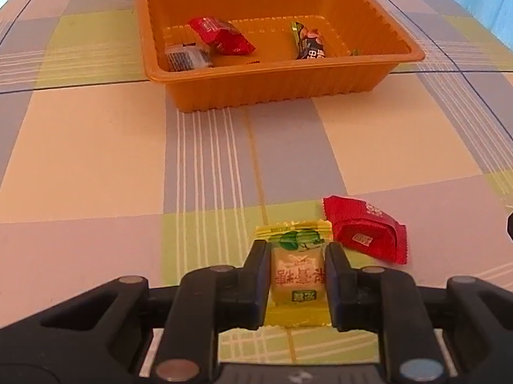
Question: In physical terms, which is narrower: the red packet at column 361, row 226 or the orange tray at column 262, row 1?
Answer: red packet

Question: The orange tray at column 262, row 1 is the destination. Which way should the red packet be pushed: left or right?
Answer: left

Question: To reach the red packet, which is stationary, would the orange tray at column 262, row 1 move closer to the camera or farther from the camera?
Answer: closer

Question: In the image, to move the orange tray at column 262, row 1 to the red packet, is the direction down or up?
Answer: down

